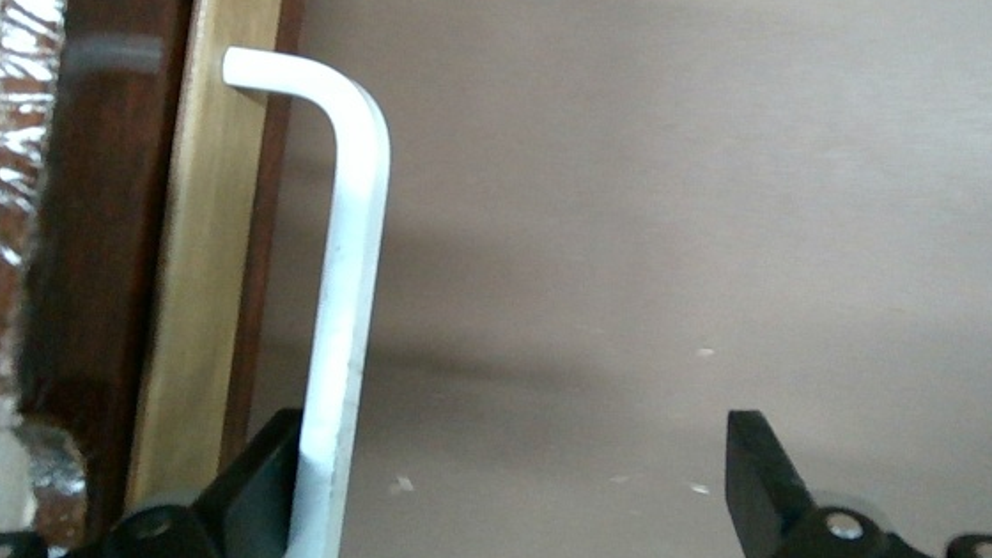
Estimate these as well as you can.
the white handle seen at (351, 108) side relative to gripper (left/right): left
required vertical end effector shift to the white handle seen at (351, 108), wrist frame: up: 0.080 metres
